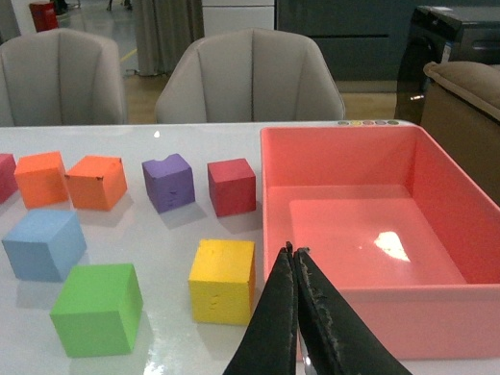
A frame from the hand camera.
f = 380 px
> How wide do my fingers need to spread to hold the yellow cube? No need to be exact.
The breadth of the yellow cube is about 0.06m.
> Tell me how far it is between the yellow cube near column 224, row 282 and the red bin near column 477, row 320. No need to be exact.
The distance separating the yellow cube and the red bin is roughly 0.22m.
